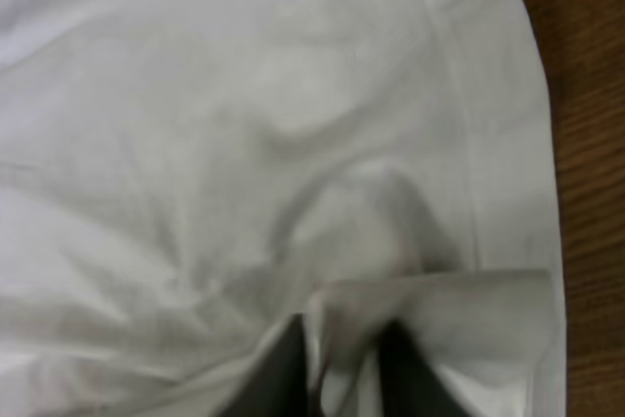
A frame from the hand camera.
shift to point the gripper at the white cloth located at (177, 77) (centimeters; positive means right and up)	-7.0, +3.6
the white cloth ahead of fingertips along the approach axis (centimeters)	9.8
